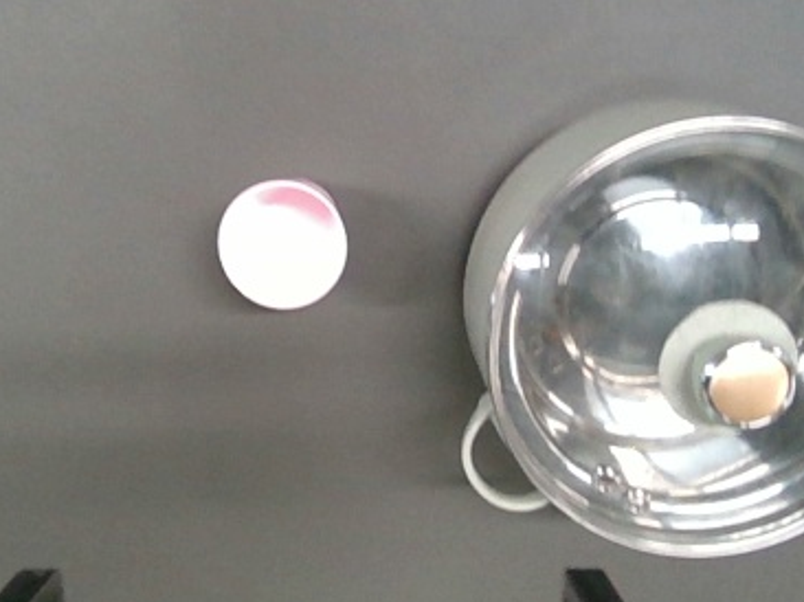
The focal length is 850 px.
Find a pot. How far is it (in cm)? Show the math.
Pixel: (701, 324)
Opposite edges: (671, 554), (728, 112)
Apparent size = √((728 - 671)² + (554 - 112)²) = 446 px
Real size ≈ 24.1 cm
Depth = focal length × real size / apparent size = 850 × 24.1 / 446 = 45.9 cm
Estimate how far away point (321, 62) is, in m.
0.557
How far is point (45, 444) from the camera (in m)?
0.636
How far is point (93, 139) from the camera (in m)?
0.575
